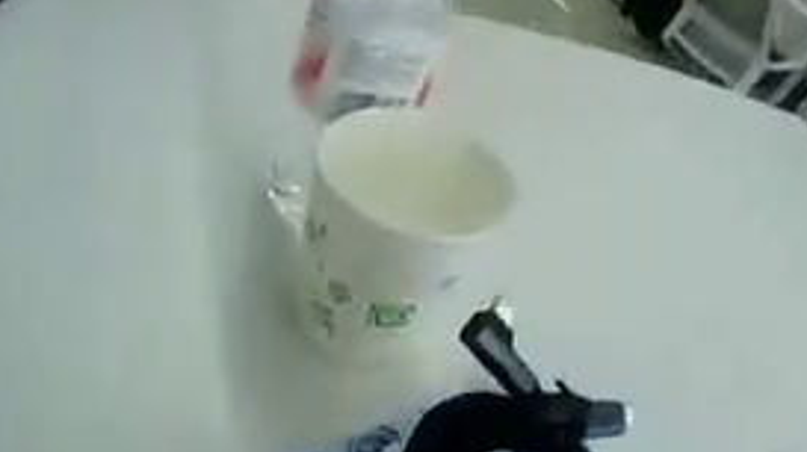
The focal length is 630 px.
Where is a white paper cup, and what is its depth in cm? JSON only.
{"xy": [409, 199], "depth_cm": 20.9}
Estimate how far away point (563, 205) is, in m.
0.391
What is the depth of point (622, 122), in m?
0.519
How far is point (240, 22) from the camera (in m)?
0.409
